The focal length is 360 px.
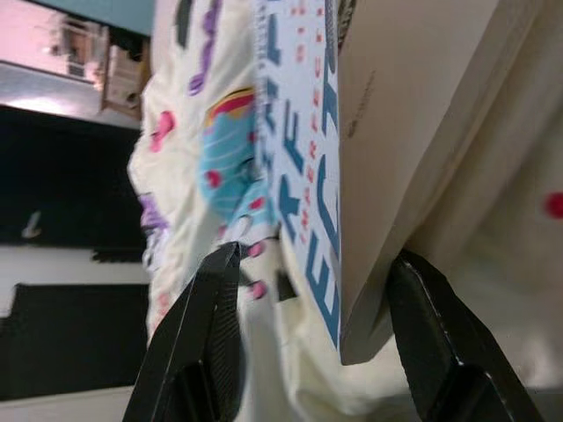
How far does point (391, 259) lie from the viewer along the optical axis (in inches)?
3.60

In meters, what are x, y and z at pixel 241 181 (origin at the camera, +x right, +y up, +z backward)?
(-0.030, 0.020, -0.273)

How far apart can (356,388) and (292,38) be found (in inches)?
5.86

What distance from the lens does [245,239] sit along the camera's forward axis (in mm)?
239

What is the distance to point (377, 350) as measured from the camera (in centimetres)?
11.1

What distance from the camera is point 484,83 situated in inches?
2.80

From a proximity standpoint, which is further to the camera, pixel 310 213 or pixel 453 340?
pixel 310 213

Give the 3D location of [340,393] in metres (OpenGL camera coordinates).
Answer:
(0.028, -0.087, -0.169)

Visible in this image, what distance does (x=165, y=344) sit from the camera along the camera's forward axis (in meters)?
0.071

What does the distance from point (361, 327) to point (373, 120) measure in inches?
2.25

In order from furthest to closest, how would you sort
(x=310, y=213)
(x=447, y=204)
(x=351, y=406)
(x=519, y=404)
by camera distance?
(x=351, y=406), (x=310, y=213), (x=447, y=204), (x=519, y=404)

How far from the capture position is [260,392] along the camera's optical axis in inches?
8.01

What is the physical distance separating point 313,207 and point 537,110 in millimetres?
67

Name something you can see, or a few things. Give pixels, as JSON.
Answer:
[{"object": "book", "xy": [397, 133]}]

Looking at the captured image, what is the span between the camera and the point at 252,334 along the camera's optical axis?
0.211 m

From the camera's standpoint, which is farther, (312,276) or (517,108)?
(312,276)

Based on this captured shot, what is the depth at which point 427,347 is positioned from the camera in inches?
3.03

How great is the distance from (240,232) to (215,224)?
67 millimetres
